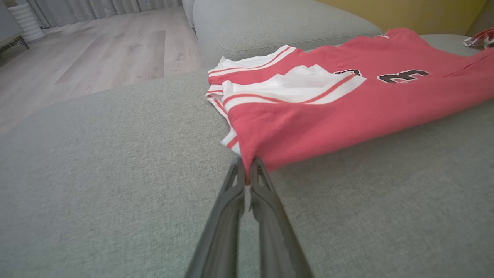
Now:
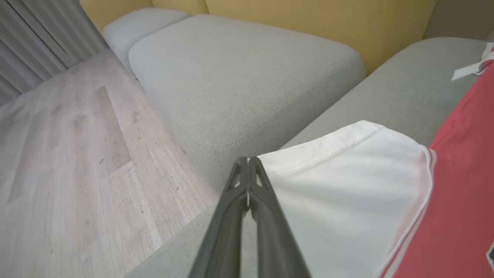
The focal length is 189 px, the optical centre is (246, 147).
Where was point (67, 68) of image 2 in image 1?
[140, 10]
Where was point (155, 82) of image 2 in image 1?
[206, 13]
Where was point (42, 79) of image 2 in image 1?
[117, 13]
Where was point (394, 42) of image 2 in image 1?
[419, 33]
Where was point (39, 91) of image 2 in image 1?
[111, 20]
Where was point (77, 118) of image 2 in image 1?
[133, 45]
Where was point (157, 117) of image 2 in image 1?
[196, 61]
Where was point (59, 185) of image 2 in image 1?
[99, 83]
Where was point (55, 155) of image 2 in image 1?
[105, 64]
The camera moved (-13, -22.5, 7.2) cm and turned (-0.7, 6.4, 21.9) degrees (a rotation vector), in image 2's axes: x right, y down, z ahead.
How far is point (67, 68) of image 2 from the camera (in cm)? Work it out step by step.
Same point in image 1: (140, 10)
Lens distortion: too large to triangulate
Depth ≈ 241.7 cm
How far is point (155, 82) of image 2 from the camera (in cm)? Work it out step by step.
Same point in image 1: (206, 13)
Lens distortion: small
Corrected for the turn = (206, 13) rotated by (0.7, -6.4, -21.9) degrees = (132, 33)
Shift in y = 33 - 82 = -49 px
Pixels from centre = 33 - 147 = -114 px
Depth = (focal length * move down - pixels from centre * move ahead) / shift = (189 * (-22.5) - (-114) * 7.2) / (-49) = (-4252.5 - (-820.8)) / (-49) = -3431.7 / (-49) = 70.0 cm
